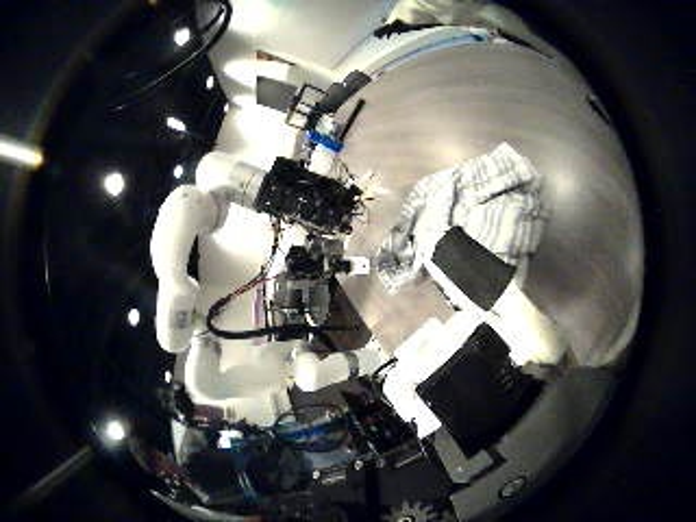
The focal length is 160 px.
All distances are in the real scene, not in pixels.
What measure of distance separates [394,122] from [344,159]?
38.6cm

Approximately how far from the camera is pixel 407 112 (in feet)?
1.541

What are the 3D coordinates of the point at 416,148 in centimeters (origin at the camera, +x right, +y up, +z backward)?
(23.6, 34.5, -43.8)

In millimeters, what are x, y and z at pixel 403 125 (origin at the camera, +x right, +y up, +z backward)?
(229, 497, -491)

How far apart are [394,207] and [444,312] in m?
0.339

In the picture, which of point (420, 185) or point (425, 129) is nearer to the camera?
point (420, 185)

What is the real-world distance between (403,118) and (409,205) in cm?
46.2

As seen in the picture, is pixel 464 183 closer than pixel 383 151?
Yes

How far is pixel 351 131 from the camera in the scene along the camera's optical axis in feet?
2.800

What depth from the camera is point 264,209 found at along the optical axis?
20.4cm

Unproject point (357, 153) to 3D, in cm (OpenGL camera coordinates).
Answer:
(7.7, 52.4, -74.6)

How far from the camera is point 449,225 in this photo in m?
0.267

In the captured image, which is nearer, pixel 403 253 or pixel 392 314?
pixel 403 253

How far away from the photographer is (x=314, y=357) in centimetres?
43.8

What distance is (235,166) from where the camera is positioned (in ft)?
0.653

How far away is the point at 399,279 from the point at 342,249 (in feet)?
0.443

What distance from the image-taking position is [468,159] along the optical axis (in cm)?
29.6

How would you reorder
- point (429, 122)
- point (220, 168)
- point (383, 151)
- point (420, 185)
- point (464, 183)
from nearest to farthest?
point (220, 168) → point (464, 183) → point (420, 185) → point (429, 122) → point (383, 151)

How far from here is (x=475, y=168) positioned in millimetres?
227

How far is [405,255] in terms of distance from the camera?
35.7 cm

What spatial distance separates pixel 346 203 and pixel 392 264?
0.622 feet

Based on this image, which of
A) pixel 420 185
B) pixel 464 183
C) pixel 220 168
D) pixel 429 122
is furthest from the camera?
pixel 429 122

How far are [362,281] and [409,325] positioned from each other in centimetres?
23.9
